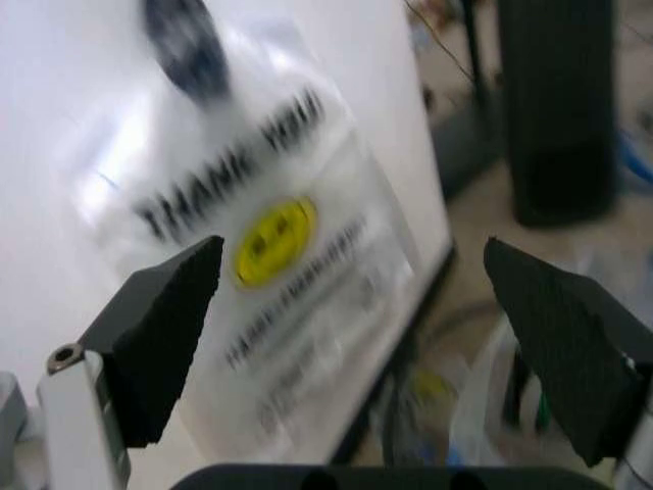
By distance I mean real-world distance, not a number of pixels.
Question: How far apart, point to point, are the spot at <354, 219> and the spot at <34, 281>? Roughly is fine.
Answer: 36 centimetres

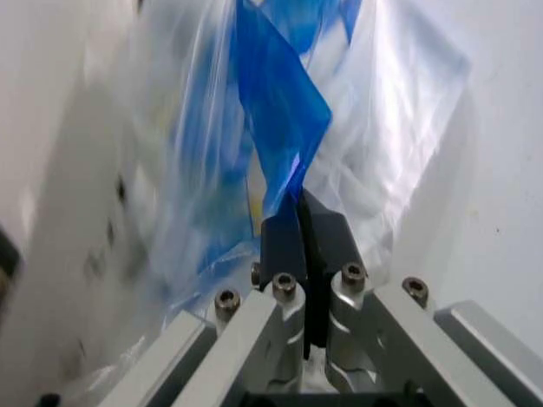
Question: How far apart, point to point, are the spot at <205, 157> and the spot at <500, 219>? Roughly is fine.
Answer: 26 centimetres

